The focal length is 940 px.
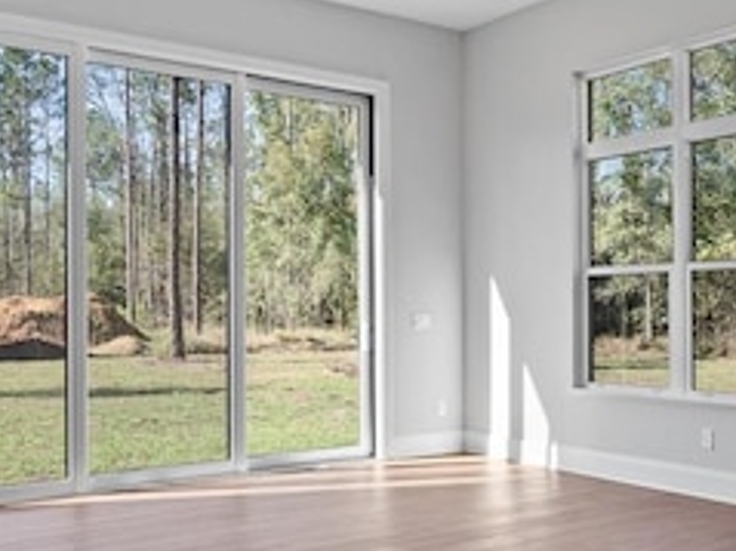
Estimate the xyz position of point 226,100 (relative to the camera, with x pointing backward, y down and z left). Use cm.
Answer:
(-630, -112, 89)

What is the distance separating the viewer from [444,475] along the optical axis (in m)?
6.02

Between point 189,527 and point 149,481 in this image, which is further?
point 149,481

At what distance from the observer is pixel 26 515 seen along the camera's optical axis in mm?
4976

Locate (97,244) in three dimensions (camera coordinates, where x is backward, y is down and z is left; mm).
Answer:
(-5701, -166, 1566)

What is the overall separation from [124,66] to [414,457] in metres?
3.25

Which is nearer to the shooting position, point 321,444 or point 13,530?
point 13,530

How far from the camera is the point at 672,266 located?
18.3 ft

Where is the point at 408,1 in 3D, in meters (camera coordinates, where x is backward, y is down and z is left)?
(-6.61, -1.87, -0.30)

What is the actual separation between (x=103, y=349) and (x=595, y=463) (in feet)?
10.3

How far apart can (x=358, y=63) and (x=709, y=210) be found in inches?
108

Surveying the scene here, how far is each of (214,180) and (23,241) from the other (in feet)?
4.13

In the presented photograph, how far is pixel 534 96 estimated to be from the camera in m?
6.59

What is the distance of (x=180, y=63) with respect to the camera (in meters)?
6.09

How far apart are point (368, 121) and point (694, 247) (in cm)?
258

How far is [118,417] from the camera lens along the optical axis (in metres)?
5.74

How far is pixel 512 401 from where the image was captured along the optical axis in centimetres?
666

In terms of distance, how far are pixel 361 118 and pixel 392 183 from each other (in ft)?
1.68

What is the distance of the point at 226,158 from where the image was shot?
6.25 metres

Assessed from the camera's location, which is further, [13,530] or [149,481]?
[149,481]

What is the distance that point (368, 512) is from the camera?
16.1 feet
